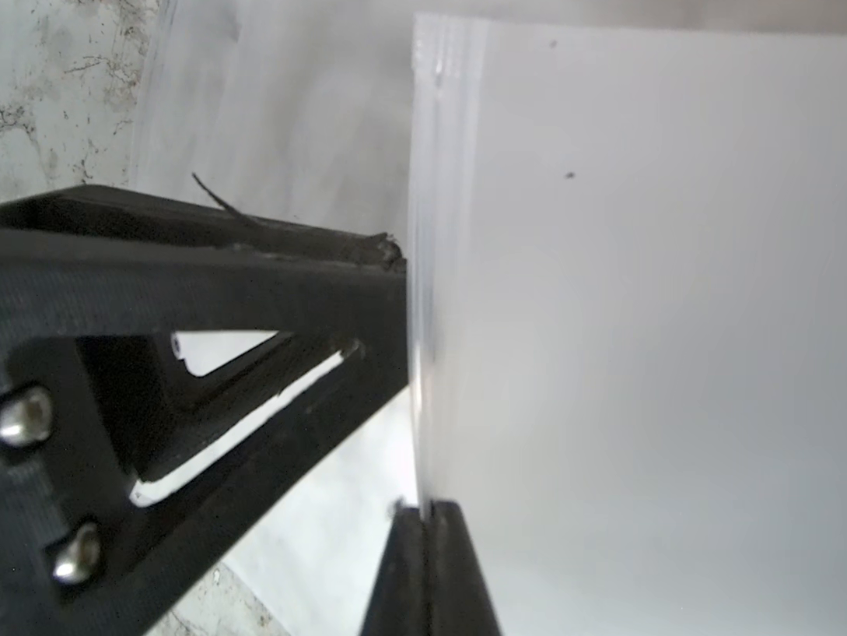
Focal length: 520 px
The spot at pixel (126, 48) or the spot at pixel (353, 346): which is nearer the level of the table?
The spot at pixel (126, 48) is lower.

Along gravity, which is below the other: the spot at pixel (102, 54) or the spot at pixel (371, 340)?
The spot at pixel (102, 54) is lower.

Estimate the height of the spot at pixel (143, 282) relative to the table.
Its height is 10 cm.

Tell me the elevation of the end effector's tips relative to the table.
The tips are 5 cm up.

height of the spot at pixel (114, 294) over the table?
It's 10 cm up.

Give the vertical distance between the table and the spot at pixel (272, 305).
Its height is 8 cm.

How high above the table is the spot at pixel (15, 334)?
Its height is 11 cm.

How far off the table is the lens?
It's 14 cm up.

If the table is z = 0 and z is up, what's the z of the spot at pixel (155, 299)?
It's 9 cm up.

